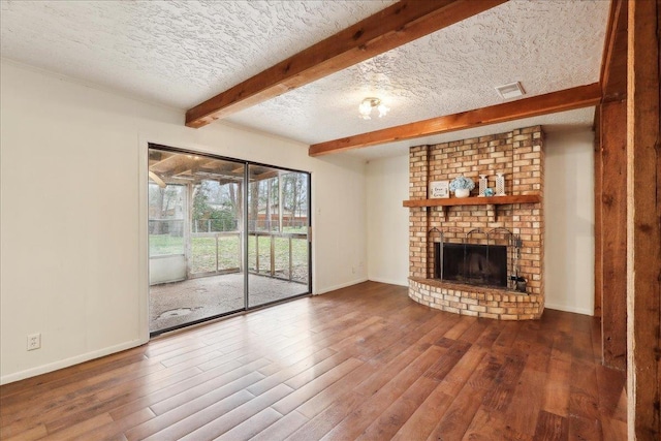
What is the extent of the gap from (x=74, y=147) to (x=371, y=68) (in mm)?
2600

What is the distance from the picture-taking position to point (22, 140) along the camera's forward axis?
7.64ft

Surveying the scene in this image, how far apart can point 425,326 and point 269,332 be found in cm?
176

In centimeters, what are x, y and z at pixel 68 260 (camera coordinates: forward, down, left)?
(254, 34, 222)

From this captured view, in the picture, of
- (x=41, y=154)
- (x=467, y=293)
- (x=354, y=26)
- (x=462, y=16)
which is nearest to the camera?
(x=462, y=16)

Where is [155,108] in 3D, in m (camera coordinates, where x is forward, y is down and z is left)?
(3.08, -1.15, 1.80)

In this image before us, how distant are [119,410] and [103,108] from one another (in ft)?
8.16

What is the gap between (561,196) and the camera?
4.00 metres

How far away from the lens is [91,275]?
2662 mm

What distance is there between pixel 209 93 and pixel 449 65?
2.15m

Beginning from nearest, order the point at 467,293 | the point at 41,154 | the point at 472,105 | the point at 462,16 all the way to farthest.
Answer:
the point at 462,16, the point at 41,154, the point at 472,105, the point at 467,293

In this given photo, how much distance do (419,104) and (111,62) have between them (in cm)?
275

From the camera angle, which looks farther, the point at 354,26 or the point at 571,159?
the point at 571,159

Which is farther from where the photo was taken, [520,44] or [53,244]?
[53,244]

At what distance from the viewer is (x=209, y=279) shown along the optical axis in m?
3.93

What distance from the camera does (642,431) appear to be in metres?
1.01

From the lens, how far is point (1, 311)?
7.35ft

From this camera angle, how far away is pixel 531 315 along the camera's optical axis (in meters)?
3.61

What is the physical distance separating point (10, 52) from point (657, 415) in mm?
4015

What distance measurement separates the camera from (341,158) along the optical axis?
540cm

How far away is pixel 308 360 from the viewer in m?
2.62

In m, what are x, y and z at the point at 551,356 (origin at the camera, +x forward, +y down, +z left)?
(2.65, 1.21, -1.96)

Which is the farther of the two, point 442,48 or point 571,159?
point 571,159
